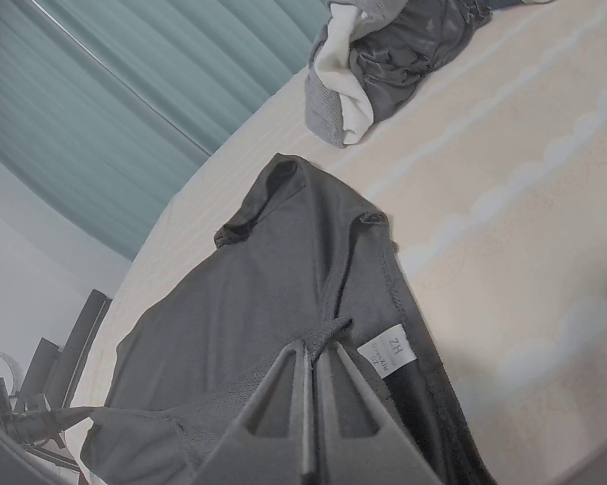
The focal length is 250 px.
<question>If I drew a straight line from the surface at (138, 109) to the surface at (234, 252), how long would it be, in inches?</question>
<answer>About 67.2 in apart.</answer>
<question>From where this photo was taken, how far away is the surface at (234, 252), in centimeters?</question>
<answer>I'd estimate 29.4 cm.</answer>
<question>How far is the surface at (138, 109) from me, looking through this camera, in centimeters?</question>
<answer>Maybe 131.9 cm.</answer>
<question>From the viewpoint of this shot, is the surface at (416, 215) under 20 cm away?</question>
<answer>Yes.</answer>
